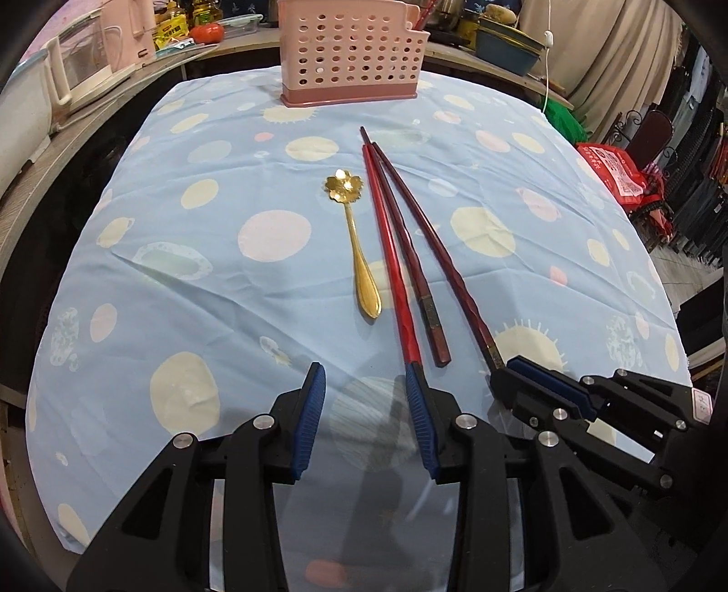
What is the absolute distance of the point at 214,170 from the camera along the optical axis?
0.20m

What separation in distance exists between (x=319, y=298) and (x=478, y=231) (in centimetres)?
12.9

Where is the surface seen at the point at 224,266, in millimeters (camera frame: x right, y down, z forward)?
(-88, -18, 160)

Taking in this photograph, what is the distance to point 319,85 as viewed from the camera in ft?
0.86

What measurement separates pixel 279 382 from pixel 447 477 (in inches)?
3.70

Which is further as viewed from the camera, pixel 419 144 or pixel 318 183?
pixel 419 144

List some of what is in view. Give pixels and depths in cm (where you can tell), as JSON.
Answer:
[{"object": "gold flower spoon", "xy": [357, 246], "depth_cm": 17.7}, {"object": "pink perforated basket", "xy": [350, 49]}, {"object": "shorter dark chopstick", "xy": [406, 254], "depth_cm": 17.6}, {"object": "blue basin", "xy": [505, 46]}, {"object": "red bag", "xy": [614, 168]}, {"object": "blue spotted tablecloth", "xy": [182, 273], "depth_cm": 15.4}]

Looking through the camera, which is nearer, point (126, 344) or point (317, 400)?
point (317, 400)

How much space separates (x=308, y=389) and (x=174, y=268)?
13.1cm

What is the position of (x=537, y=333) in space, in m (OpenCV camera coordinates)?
(0.115, 0.025, 0.159)

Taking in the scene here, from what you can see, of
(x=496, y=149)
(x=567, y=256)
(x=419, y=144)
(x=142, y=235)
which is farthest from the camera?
(x=496, y=149)

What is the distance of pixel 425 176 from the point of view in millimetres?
221

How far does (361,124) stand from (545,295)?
0.794 feet

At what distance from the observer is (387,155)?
0.23m

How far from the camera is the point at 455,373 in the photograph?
14.3cm

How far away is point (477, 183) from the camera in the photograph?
0.743 ft

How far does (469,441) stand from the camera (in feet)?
0.23

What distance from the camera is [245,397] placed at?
0.12 metres
